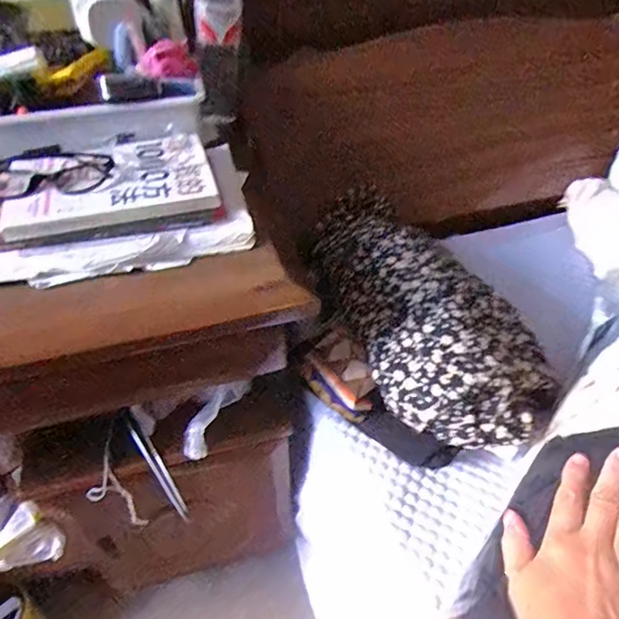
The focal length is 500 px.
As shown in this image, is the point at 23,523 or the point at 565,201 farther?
the point at 565,201

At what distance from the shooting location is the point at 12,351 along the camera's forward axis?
0.41 metres

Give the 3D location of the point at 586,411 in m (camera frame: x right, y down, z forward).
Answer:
(0.260, 0.096, 0.471)

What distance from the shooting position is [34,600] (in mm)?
813

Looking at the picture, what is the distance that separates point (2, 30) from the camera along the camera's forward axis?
578 mm

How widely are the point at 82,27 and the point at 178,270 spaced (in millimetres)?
381

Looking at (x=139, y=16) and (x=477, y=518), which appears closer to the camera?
(x=477, y=518)

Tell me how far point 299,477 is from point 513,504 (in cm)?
31.5

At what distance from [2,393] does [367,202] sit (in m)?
0.55

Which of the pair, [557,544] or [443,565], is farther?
[443,565]

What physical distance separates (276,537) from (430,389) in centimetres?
54.3

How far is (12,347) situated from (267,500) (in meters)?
0.58

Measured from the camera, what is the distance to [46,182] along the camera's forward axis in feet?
1.70

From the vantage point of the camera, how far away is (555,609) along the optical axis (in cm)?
33.3

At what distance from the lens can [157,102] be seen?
584 millimetres

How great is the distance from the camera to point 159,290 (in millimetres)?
465

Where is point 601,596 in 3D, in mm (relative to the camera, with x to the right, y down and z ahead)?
(188, 185, 323)

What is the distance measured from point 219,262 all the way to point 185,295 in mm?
49

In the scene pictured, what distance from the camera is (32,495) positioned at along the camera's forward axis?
54.9 cm

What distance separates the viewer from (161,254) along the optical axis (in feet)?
1.58

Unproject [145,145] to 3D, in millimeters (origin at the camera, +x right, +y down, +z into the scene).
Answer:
(-191, -191, 584)

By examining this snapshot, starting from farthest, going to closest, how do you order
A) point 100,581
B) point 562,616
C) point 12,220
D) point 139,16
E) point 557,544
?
point 100,581
point 139,16
point 12,220
point 557,544
point 562,616

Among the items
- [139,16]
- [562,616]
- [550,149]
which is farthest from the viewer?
[550,149]
